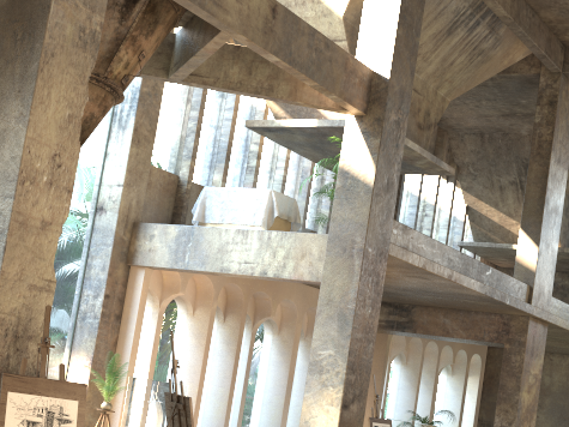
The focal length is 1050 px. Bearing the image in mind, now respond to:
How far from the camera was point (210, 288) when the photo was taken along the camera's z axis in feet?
61.6

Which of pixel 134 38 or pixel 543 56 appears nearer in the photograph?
pixel 134 38

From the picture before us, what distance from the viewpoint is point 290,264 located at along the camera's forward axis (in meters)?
15.5

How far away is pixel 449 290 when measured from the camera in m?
18.4

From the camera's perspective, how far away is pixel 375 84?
49.2 ft

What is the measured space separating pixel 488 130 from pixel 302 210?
23.1 ft

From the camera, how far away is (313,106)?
1490 cm

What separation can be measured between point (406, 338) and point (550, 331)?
3664 mm

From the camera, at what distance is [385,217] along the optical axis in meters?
15.0

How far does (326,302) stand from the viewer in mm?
14623

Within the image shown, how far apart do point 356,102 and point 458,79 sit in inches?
258

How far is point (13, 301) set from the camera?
842 centimetres

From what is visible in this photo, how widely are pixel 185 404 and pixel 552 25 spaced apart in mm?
13624

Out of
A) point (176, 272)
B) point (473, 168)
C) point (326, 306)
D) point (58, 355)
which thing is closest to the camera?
point (326, 306)

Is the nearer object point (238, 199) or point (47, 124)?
point (47, 124)

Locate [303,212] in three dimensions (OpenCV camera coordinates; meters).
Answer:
(0.39, 0.00, 21.56)

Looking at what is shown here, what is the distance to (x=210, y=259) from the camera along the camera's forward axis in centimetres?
1635

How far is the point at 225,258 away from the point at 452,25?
6.47 m

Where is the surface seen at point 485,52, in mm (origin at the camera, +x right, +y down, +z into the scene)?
(3885, -3097, 20549)

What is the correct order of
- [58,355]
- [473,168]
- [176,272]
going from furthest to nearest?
[58,355] > [473,168] > [176,272]

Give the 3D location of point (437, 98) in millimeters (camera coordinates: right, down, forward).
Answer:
(2972, -2205, 20576)

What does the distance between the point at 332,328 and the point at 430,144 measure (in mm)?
13171

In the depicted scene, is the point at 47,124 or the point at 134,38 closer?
the point at 47,124
